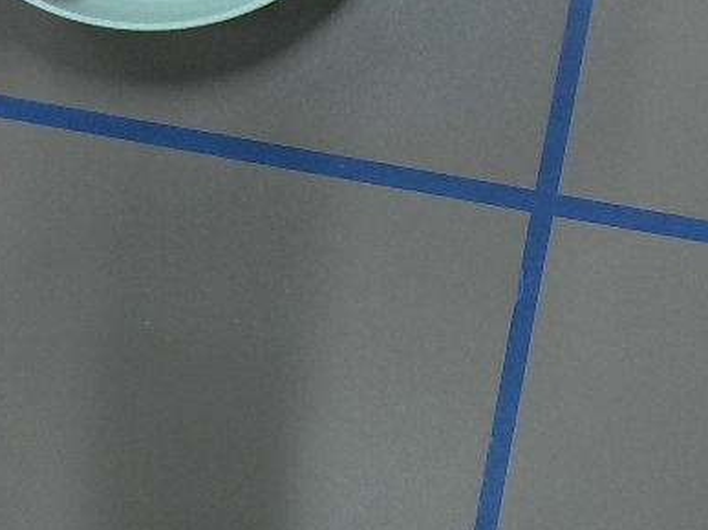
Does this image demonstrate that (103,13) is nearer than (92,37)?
Yes

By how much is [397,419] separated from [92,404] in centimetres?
14.3

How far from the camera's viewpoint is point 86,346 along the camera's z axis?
395 mm

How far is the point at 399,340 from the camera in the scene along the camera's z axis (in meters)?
0.395

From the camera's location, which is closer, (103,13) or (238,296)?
(103,13)

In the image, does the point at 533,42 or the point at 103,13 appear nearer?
the point at 103,13

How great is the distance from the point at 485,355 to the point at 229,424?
0.124 m

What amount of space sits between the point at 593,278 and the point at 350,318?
11.5 cm

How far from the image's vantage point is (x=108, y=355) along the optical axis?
39.5cm

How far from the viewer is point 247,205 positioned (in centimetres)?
39.5

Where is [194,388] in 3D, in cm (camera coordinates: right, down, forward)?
(-7.4, 5.8, 39.5)

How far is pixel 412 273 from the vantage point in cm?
39.5

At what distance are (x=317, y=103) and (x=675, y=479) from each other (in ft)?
0.800

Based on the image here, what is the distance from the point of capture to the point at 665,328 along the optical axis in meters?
0.394

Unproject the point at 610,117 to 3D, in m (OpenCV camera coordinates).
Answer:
(0.120, -0.069, 0.394)

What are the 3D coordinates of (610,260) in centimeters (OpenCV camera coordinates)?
(12.0, -0.2, 39.4)

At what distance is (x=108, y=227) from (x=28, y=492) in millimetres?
130

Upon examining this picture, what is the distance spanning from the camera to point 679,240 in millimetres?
394

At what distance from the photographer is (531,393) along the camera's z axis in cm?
39.4

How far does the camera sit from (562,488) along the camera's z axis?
1.293 feet

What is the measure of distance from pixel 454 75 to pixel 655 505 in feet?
0.730
